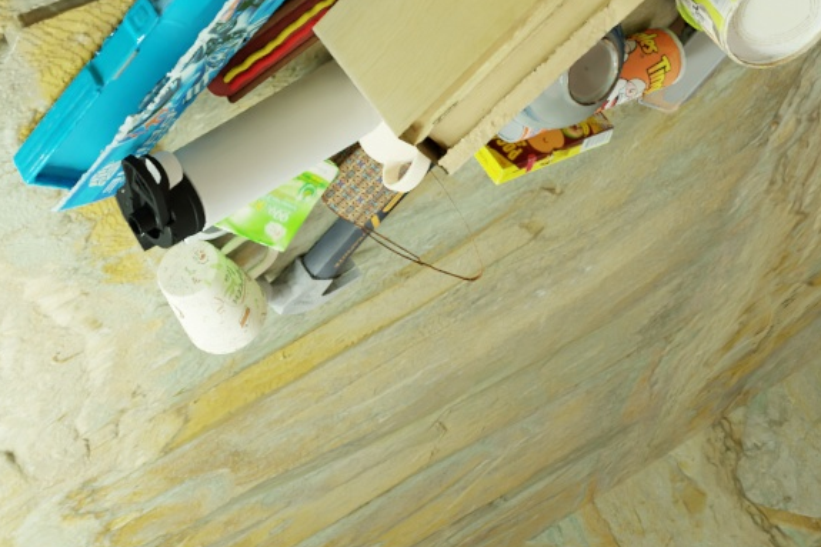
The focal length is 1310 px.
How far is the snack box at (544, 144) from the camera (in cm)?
134.1
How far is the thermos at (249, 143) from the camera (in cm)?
102.0
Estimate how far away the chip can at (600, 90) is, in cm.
130.8
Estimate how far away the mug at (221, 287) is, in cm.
119.9
